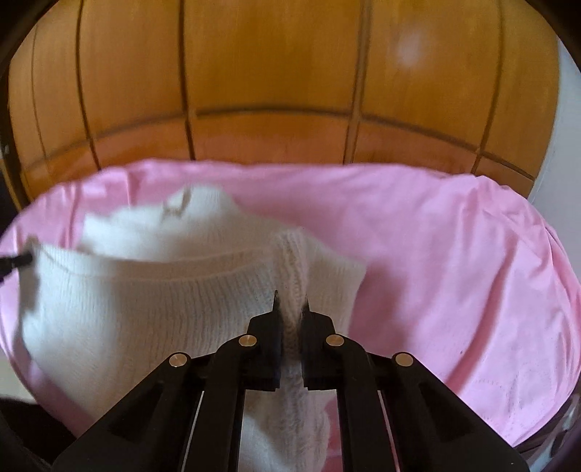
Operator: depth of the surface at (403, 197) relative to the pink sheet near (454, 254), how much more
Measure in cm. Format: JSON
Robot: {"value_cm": 9}
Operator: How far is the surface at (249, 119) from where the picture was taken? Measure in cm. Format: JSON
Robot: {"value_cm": 43}
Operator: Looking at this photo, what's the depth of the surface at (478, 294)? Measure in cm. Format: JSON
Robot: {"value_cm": 24}
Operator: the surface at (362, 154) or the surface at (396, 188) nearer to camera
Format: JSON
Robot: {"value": "surface at (396, 188)"}
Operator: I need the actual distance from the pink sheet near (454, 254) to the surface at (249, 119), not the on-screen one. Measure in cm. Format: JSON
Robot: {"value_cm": 48}
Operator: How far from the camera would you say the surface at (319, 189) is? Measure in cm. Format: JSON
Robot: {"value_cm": 40}
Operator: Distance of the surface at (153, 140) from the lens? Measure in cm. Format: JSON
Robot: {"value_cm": 46}
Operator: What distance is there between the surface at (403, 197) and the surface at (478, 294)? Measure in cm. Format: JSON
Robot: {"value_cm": 23}
